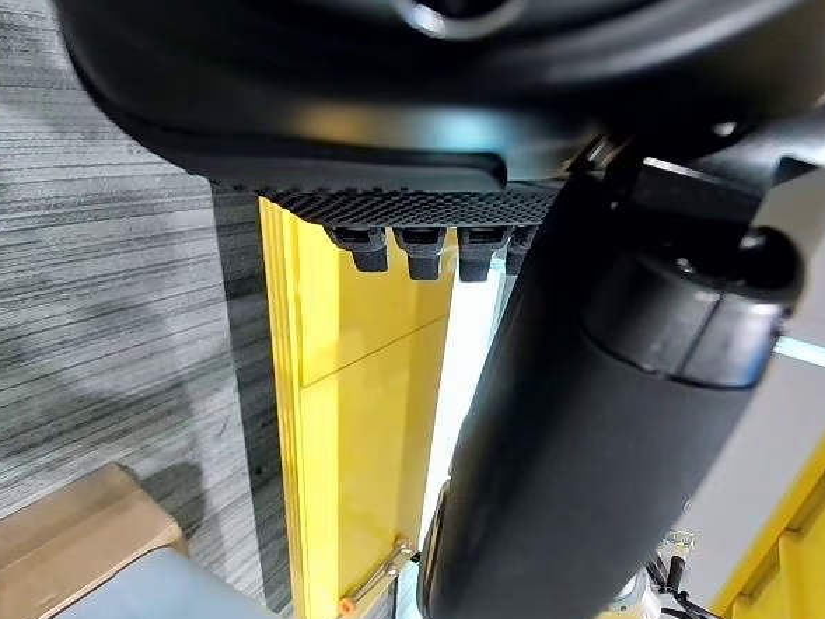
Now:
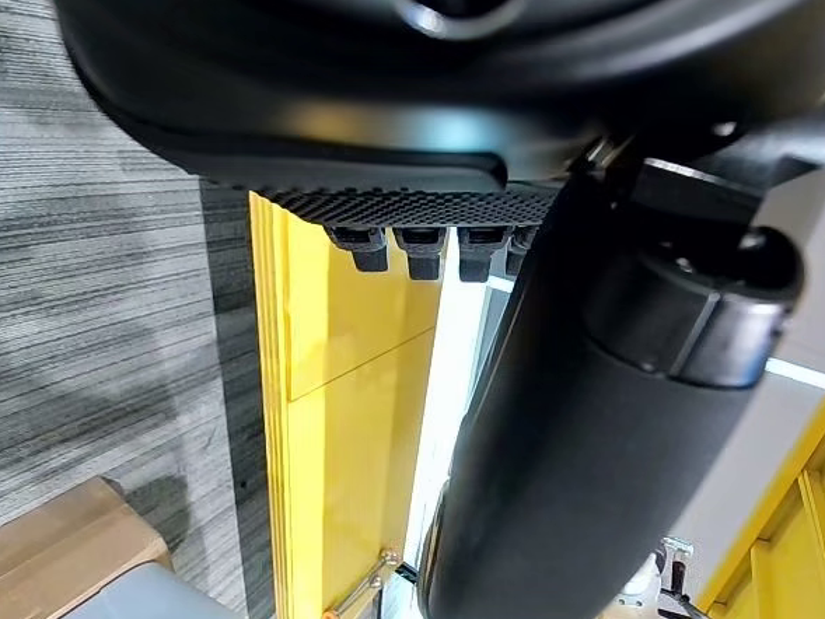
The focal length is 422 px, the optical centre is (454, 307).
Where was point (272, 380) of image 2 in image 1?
[284, 367]
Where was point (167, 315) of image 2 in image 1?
[178, 301]
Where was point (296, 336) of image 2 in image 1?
[307, 321]
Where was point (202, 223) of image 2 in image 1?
[211, 207]
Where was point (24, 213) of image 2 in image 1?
[31, 195]
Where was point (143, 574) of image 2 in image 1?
[158, 559]
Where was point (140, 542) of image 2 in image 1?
[155, 527]
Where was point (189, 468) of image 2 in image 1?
[204, 455]
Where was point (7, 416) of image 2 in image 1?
[20, 401]
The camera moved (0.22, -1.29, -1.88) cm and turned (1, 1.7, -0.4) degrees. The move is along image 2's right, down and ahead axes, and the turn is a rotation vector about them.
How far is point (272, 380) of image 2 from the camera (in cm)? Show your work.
Same point in image 1: (284, 367)
Lens distortion: small
Without the rotation = (284, 367) rotated by (-1, -1.7, 0.4) degrees = (268, 374)
Disparity in y = 374 - 380 = -6 px, too small to triangulate
Depth ≈ 61.3 cm
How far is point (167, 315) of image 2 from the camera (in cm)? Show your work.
Same point in image 1: (178, 301)
Lens distortion: small
Without the rotation = (178, 301) rotated by (-1, -1.7, 0.4) degrees = (160, 306)
Disparity in y = 306 - 315 = -9 px, too small to triangulate
Depth ≈ 61.3 cm
